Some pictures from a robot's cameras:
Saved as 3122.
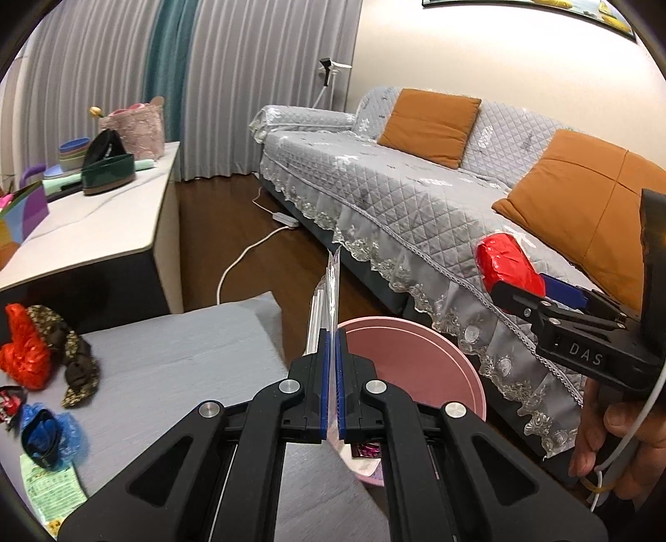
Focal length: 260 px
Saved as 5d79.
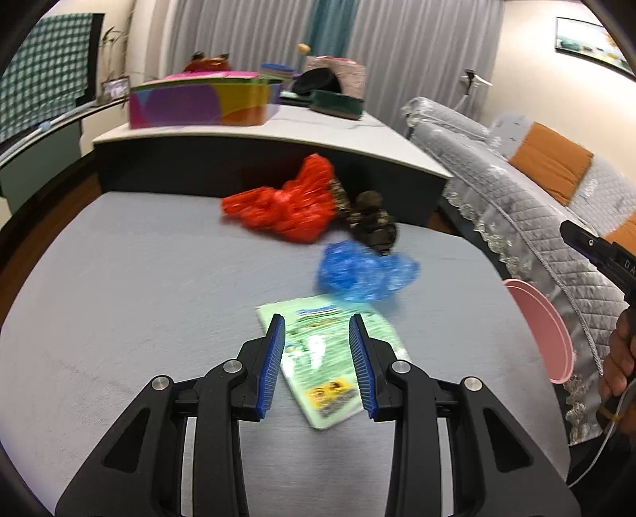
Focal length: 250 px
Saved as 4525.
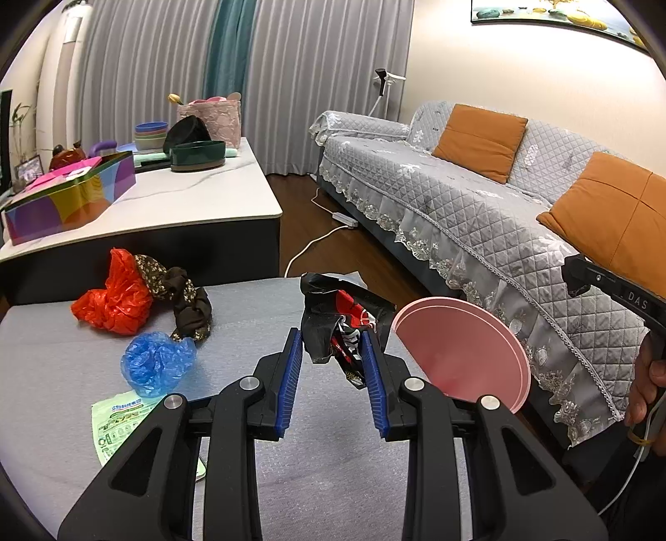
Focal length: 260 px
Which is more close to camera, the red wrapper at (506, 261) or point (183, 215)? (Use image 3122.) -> the red wrapper at (506, 261)
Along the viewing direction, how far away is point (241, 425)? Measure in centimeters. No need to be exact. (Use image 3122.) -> 7 cm
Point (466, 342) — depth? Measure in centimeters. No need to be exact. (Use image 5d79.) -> 22 cm
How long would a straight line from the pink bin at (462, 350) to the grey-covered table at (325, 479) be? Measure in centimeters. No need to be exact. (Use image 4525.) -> 40 cm
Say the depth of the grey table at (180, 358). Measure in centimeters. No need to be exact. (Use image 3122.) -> 23 cm
